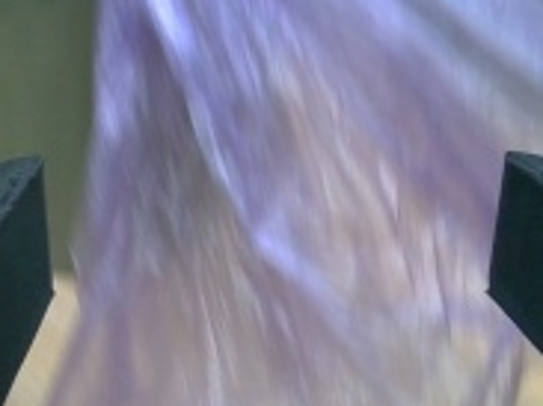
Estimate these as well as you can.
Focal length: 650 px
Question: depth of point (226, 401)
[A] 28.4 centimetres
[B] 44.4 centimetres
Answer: [A]

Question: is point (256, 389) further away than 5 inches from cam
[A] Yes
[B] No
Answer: [A]

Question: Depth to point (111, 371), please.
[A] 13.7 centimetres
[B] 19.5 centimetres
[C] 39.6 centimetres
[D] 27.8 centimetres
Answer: [D]

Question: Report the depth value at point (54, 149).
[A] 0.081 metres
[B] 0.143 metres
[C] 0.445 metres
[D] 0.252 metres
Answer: [D]

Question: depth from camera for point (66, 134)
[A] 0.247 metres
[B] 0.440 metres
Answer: [A]

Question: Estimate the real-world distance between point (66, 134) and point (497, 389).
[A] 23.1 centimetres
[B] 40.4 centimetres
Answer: [A]

